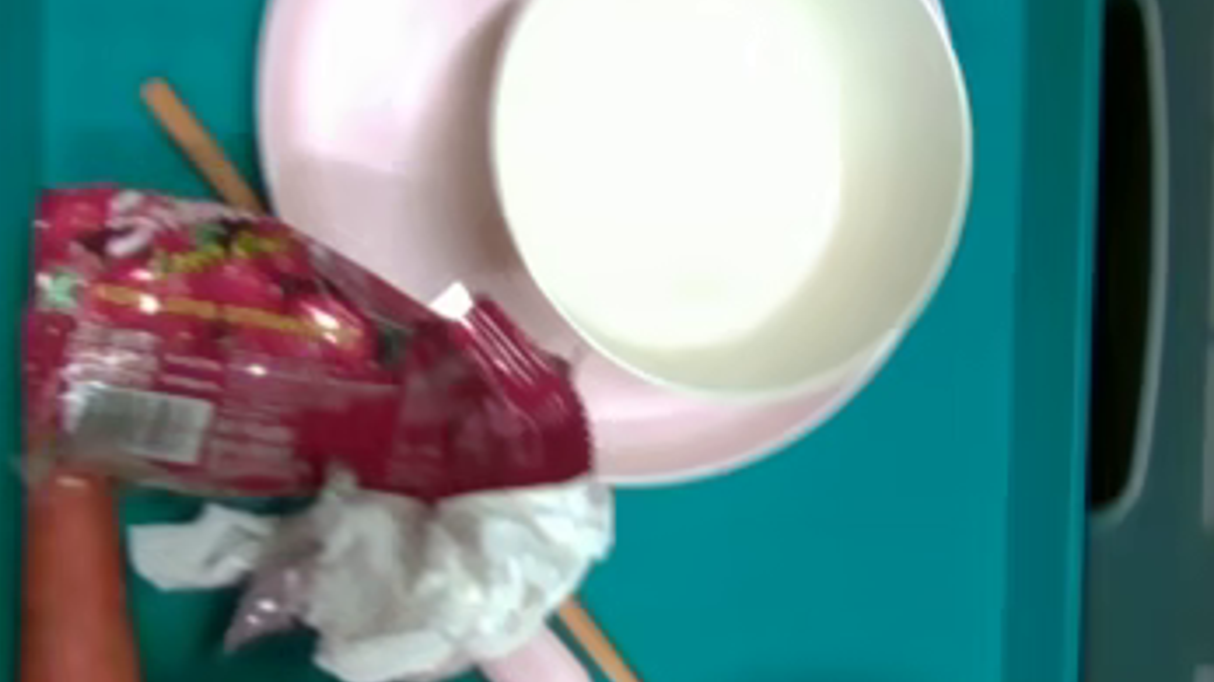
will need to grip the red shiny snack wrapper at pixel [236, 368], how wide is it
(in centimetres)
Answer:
Around 5.6 centimetres across.
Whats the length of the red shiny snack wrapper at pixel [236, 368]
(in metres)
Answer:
It measures roughly 0.130 metres.
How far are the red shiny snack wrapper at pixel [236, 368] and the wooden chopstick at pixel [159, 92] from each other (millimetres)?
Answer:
They're about 73 millimetres apart.
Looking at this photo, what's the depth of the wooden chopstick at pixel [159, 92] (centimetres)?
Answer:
About 28.0 centimetres from the camera.
